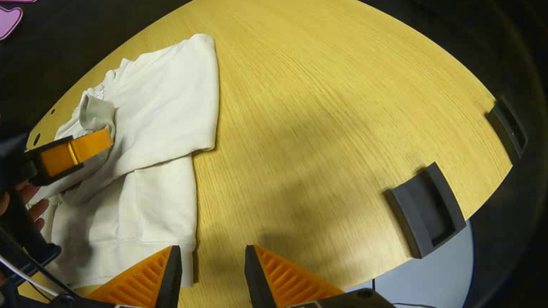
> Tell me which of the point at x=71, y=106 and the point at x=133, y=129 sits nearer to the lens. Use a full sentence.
Of the point at x=71, y=106 and the point at x=133, y=129, the camera is closer to the point at x=133, y=129.
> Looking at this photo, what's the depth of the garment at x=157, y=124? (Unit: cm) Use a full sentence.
Seen from the camera, the garment at x=157, y=124 lies at a depth of 26.9 cm.
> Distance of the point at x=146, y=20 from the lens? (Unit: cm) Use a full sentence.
The picture puts the point at x=146, y=20 at a depth of 48.9 cm.
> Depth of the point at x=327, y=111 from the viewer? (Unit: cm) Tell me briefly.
The depth of the point at x=327, y=111 is 23.9 cm.
